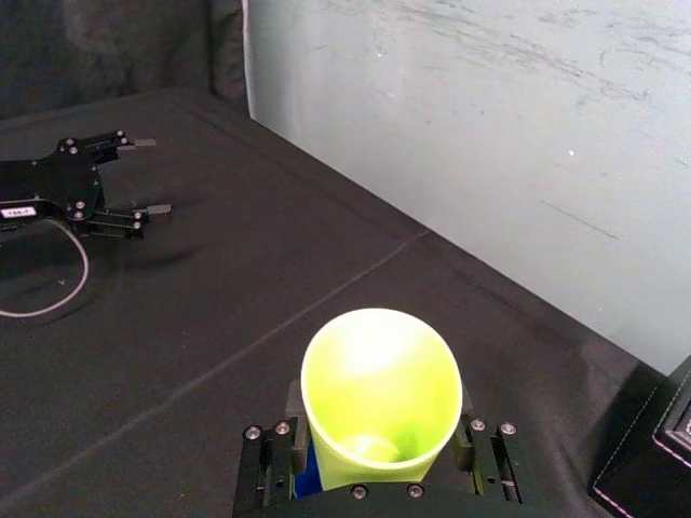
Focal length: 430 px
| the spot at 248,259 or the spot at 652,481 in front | The spot at 652,481. |
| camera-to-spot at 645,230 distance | 57.8 centimeters. |
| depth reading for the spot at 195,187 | 54.8 centimeters. |
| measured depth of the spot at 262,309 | 40.5 centimeters. |
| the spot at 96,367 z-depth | 34.5 centimeters. |
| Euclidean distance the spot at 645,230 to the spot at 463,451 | 57.0 centimeters. |
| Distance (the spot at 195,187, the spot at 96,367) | 27.5 centimeters. |
